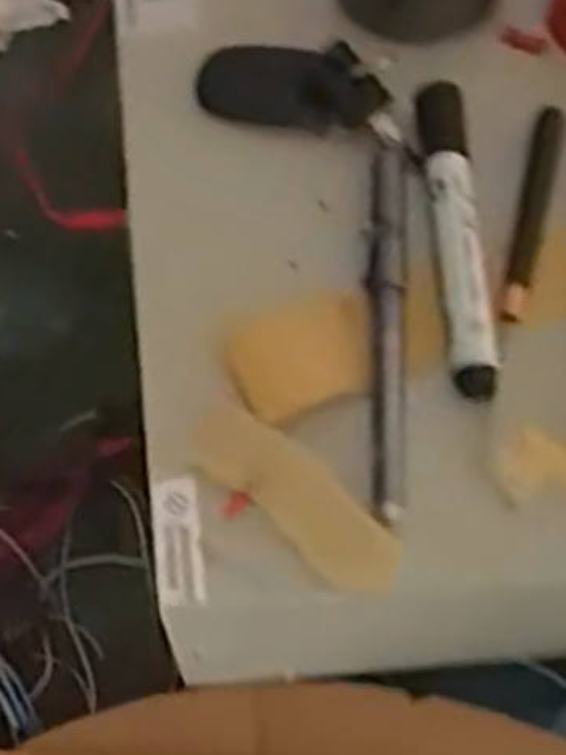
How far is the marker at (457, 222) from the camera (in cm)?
43.8
